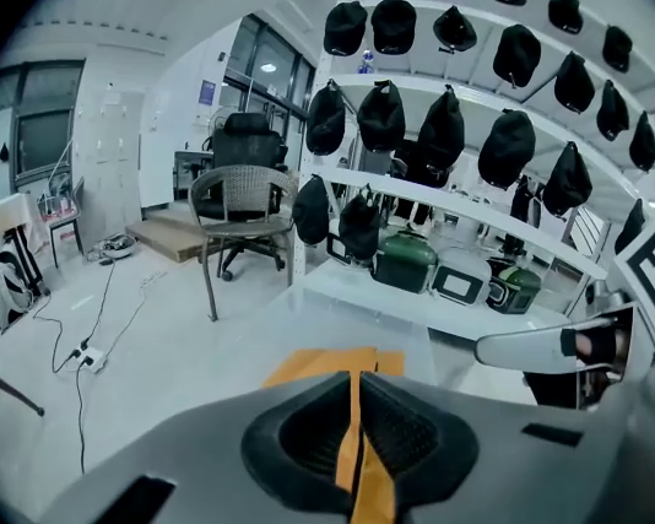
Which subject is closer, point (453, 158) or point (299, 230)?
point (453, 158)

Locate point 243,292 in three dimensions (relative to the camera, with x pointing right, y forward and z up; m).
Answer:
(-0.484, 1.029, -0.168)

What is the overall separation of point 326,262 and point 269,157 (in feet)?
3.329

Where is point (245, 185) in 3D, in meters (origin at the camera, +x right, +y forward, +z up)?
(-0.465, 1.005, 0.432)

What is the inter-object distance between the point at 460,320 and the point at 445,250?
0.351 m

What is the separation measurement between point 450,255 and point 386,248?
32.2 centimetres

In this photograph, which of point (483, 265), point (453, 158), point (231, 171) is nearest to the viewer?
point (453, 158)

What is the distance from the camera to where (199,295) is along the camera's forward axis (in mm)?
958

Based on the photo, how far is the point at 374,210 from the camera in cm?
59.5

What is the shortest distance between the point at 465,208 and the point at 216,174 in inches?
45.73

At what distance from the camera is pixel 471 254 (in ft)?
2.504

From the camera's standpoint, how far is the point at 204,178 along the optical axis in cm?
85.3

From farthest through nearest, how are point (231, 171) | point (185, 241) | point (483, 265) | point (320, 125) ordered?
point (185, 241)
point (231, 171)
point (483, 265)
point (320, 125)

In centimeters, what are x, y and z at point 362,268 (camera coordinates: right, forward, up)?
(19.6, 103.4, -3.4)

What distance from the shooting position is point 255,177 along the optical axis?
39.90 inches

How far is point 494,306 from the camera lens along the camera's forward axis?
29.43 inches

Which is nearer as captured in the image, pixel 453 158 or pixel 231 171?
pixel 453 158

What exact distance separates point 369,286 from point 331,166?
0.556m

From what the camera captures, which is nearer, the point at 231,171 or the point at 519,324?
the point at 519,324

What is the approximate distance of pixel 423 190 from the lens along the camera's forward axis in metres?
0.555

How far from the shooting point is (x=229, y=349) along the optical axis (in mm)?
660

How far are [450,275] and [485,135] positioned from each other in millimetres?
701

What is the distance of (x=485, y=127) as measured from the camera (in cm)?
51.8
